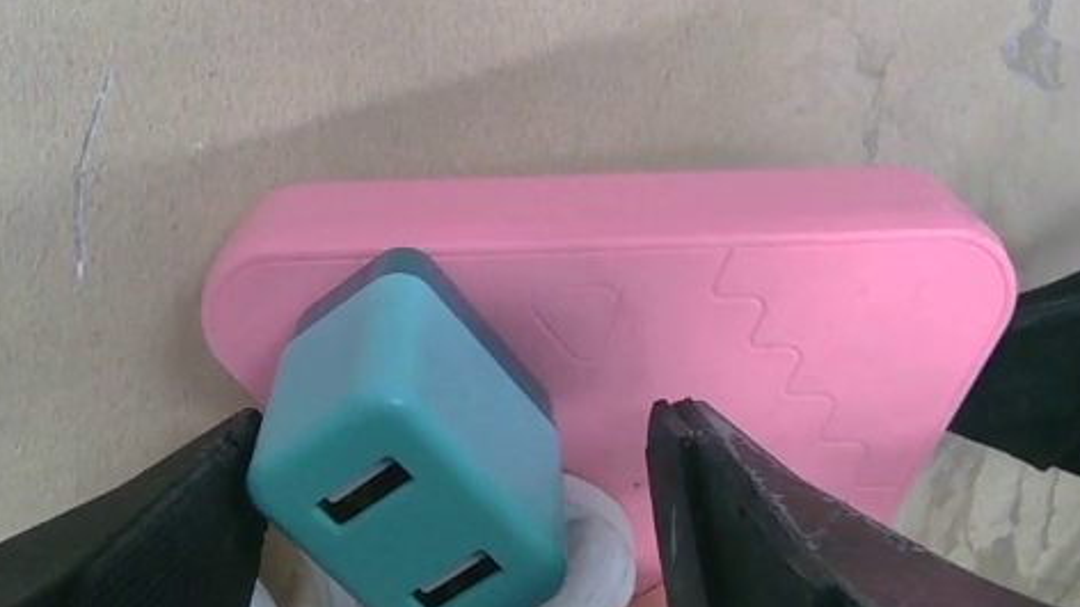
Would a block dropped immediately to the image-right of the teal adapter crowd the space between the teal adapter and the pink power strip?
Yes.
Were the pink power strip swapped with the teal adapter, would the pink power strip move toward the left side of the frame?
Yes.
